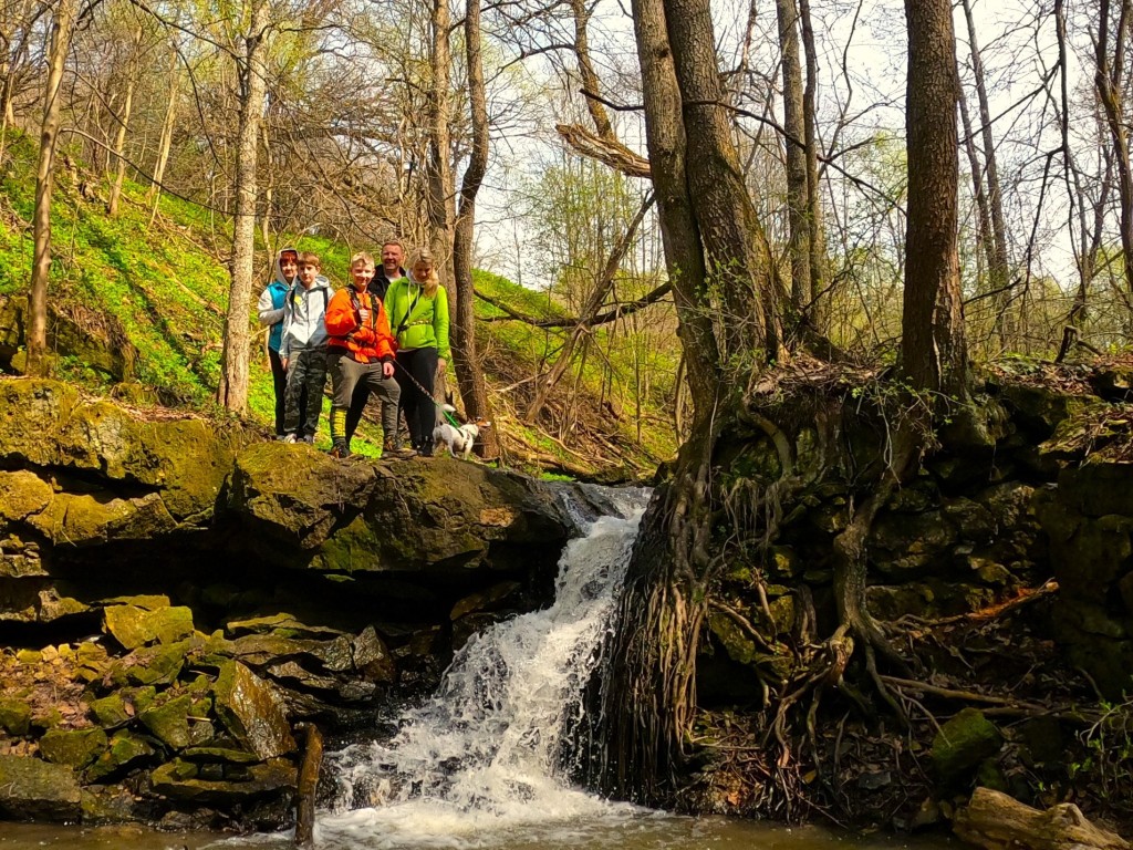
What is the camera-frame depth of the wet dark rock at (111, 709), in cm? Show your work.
Edge pixels: (91, 719), (131, 704)
True size parallel to the image plane ≈ 33.0 cm
Apparent size = √((131 - 91)² + (719 - 704)²) = 43 px
Focal length ≈ 840 px
Distance = focal length × true size / apparent size = 840 × 33.0 / 43 = 644.7 cm
